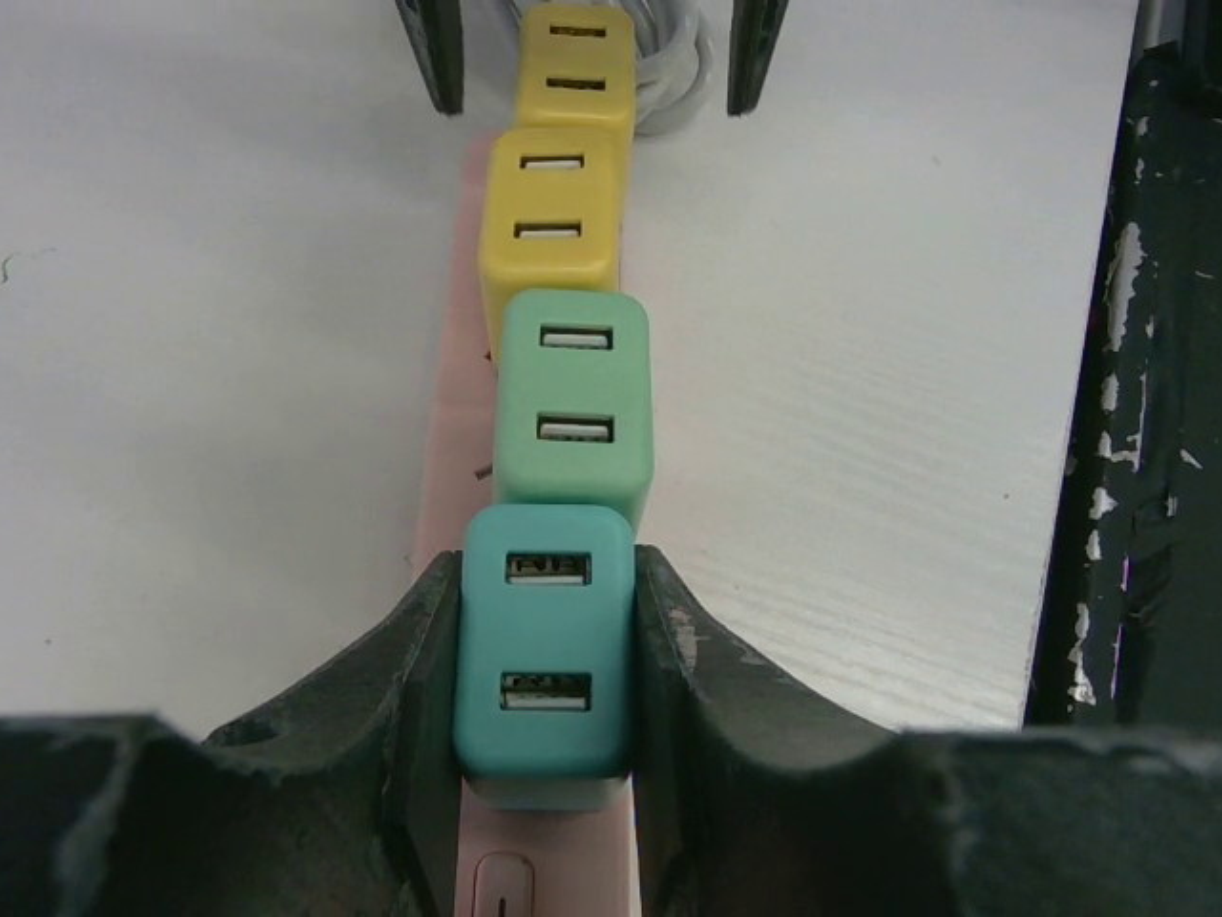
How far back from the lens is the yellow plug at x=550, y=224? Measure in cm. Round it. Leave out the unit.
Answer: 15
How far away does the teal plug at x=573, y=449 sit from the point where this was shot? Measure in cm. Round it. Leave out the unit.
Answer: 13
